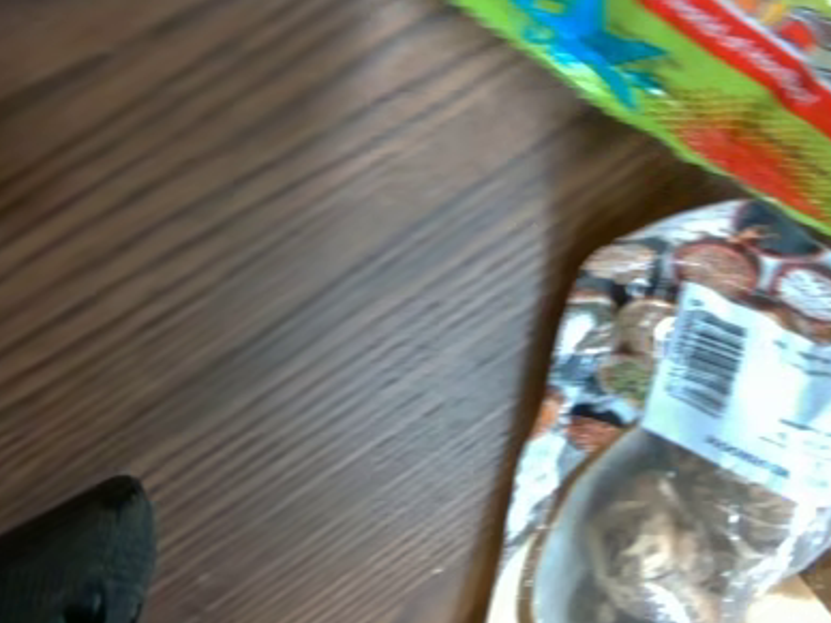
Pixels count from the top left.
Q1. If the image is split into two equal columns numbered 0 and 1 from the left, which holds the barcode at (705,352), column 1 or column 0? Format: JSON
A1. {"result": "column 1"}

Q2. Which answer, right or left, is the mistaken side of the gripper where the barcode at (705,352) sits in the camera view? Format: JSON
A2. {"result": "left"}

